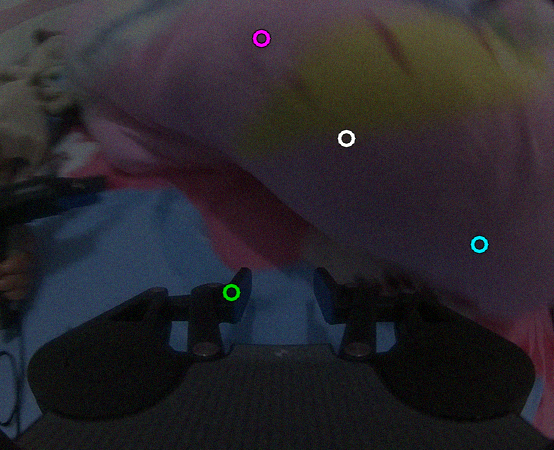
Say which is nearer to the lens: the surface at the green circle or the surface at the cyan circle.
the surface at the green circle
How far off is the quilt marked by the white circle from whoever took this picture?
around 0.120 meters
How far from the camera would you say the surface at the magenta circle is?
around 0.124 meters
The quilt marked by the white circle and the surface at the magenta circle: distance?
around 0.077 meters
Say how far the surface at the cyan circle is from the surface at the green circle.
around 0.142 meters
